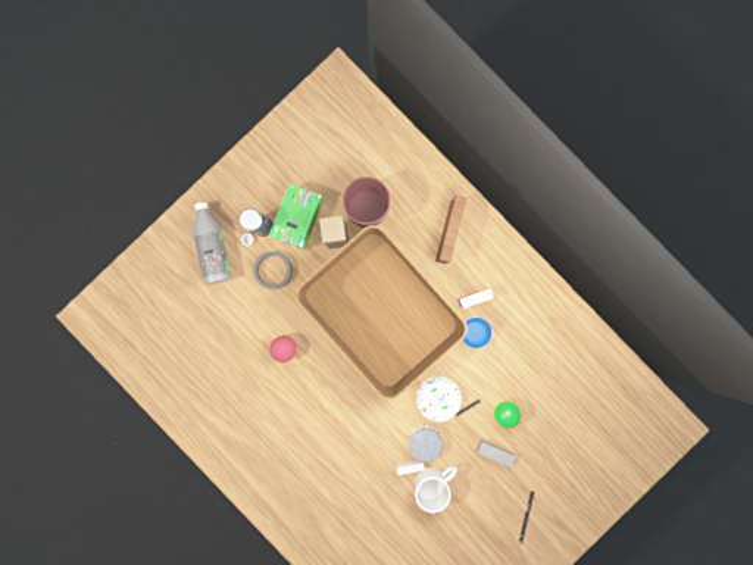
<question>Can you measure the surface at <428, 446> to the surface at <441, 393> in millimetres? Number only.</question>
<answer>134</answer>
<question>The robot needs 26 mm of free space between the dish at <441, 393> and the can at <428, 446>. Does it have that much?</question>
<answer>No</answer>
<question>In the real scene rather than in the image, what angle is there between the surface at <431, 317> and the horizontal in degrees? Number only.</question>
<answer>0</answer>
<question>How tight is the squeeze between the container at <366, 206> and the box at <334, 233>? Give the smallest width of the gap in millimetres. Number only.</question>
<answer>12</answer>
